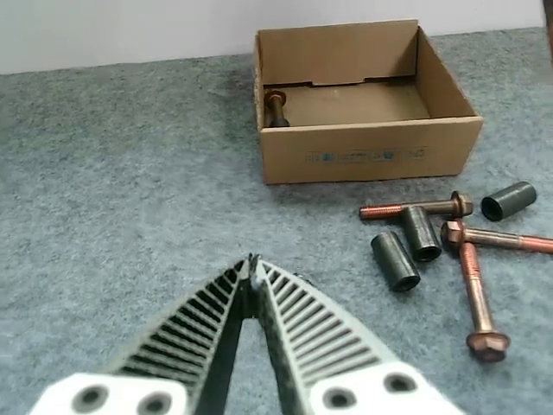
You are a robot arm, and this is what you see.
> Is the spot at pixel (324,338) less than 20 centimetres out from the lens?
yes
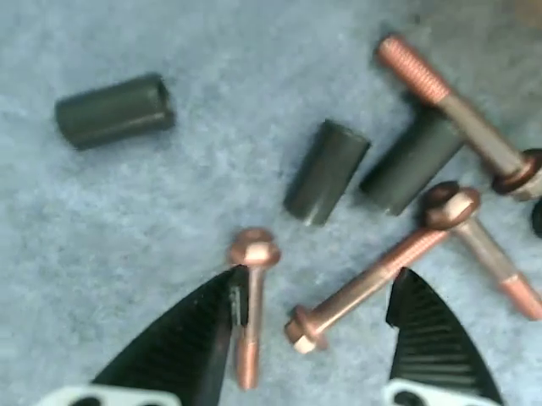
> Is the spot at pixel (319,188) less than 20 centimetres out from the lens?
yes
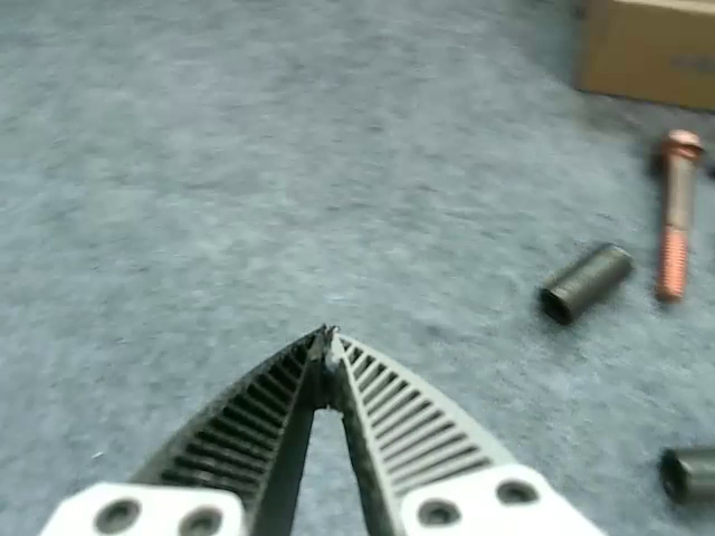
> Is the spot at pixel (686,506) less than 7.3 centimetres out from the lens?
no
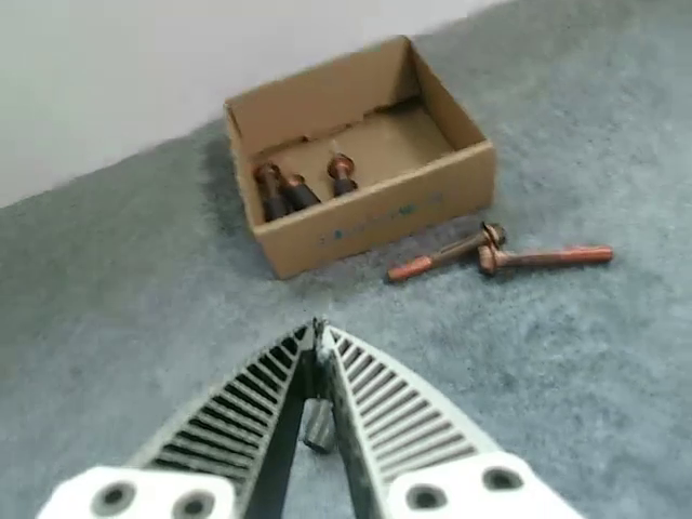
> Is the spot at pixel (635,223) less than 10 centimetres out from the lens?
no
